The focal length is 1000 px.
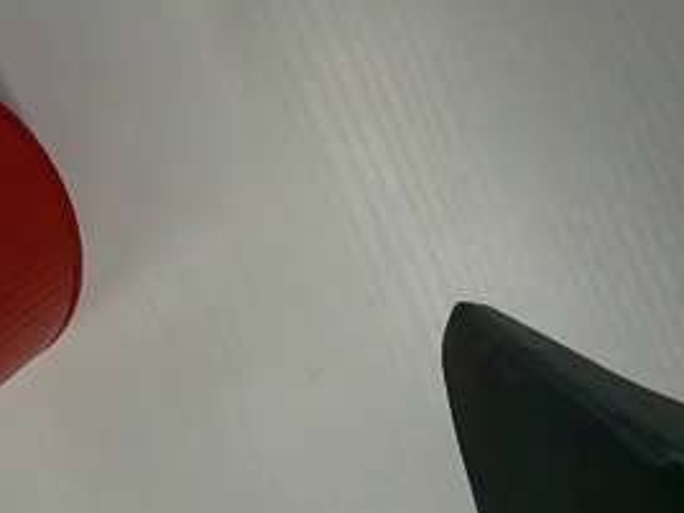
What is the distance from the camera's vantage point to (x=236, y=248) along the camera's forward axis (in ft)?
0.91

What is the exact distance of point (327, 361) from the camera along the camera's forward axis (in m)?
0.28

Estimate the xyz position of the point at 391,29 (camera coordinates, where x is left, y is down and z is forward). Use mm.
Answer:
(-11, -53, 235)

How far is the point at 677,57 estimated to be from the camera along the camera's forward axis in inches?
8.55

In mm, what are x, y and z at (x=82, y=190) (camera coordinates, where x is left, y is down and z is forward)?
(76, -19, 287)

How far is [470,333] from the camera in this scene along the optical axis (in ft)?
0.47

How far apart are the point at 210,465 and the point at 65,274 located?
7.6cm

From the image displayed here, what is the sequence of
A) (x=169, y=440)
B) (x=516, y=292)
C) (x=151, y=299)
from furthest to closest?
(x=169, y=440) → (x=151, y=299) → (x=516, y=292)

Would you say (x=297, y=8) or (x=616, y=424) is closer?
(x=616, y=424)

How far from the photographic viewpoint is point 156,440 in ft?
1.05

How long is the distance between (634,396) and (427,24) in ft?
0.46

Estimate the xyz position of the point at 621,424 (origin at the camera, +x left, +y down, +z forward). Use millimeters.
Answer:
(-26, 16, 101)

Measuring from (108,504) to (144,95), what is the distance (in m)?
0.15

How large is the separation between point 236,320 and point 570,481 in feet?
0.60

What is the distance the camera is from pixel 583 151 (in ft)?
0.76

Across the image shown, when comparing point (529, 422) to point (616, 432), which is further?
point (529, 422)

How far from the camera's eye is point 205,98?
0.850 feet

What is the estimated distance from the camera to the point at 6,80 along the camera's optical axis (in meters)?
0.28

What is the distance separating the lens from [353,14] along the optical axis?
0.773 feet

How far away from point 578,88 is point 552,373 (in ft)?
0.41

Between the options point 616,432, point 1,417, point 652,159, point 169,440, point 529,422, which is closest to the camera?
point 616,432

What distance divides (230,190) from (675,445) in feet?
0.61

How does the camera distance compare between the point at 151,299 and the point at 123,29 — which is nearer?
the point at 123,29
